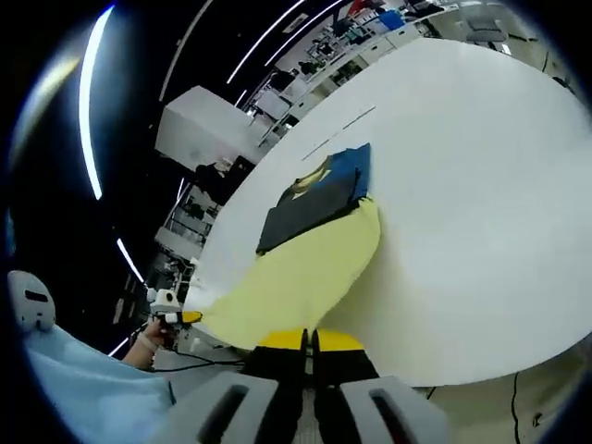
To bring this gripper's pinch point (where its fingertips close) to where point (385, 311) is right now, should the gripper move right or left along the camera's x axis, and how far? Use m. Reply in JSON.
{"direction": "right", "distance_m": 0.070}

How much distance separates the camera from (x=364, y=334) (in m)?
0.185

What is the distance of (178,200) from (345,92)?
239.13 inches

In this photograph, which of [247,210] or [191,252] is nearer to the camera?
[247,210]

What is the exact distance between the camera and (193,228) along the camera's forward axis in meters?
5.433

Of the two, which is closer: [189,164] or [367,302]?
[367,302]

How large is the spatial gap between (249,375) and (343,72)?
498.8cm

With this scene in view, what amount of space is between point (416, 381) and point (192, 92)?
154.09 inches

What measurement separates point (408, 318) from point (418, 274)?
0.046m

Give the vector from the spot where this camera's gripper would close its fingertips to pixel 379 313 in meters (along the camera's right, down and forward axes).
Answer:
(0.066, 0.024, 0.058)

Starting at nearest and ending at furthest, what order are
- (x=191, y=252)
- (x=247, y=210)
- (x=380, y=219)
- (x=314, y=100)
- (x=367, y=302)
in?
1. (x=367, y=302)
2. (x=380, y=219)
3. (x=247, y=210)
4. (x=314, y=100)
5. (x=191, y=252)

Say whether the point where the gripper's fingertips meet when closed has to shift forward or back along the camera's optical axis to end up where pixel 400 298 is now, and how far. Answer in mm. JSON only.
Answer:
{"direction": "forward", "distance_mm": 48}

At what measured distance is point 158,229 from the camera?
4.735 m

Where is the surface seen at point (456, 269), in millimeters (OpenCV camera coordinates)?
(139, 30, 141)

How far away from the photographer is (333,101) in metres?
0.745

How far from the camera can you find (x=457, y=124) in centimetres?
19.1

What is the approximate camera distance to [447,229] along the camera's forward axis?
0.165 meters

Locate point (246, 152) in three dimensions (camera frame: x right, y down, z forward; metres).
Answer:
(-0.889, -1.263, 2.592)

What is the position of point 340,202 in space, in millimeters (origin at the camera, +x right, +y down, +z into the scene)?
(55, -58, 309)

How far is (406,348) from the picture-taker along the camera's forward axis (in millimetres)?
144

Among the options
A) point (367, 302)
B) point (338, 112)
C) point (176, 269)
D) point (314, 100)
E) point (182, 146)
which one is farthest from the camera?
point (176, 269)

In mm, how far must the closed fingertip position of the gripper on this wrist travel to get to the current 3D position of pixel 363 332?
91

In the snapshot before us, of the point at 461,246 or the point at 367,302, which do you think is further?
the point at 367,302

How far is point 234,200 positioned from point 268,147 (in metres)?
1.771

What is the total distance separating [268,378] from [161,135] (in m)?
3.701

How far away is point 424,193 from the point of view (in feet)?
0.678

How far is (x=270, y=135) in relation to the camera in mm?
2699
